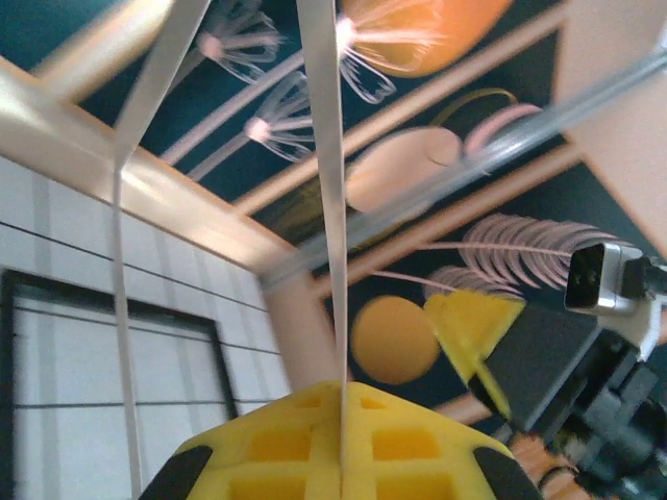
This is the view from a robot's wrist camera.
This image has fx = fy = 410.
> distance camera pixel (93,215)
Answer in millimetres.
572 mm.
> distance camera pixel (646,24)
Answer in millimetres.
699 mm.
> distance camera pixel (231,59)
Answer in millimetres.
493 mm.
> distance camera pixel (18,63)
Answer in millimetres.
411 mm.
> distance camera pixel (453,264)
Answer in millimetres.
851 mm.
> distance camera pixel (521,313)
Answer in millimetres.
194 mm.
